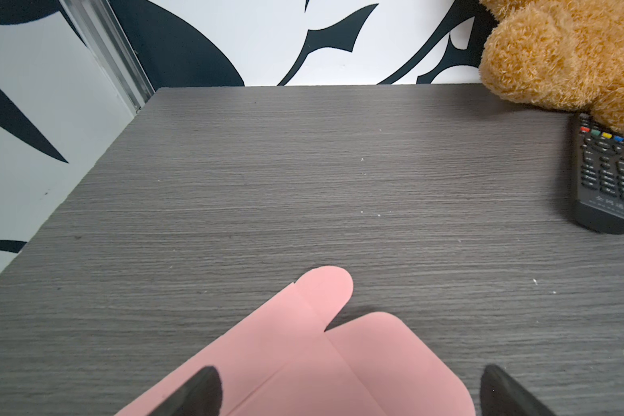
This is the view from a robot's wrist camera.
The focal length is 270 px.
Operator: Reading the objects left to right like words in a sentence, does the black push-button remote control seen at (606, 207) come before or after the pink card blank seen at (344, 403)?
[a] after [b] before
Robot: a
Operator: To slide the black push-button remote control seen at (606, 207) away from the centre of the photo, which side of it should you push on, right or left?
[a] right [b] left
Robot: b
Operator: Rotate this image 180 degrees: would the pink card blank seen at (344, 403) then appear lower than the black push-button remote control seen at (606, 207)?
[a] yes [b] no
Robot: b
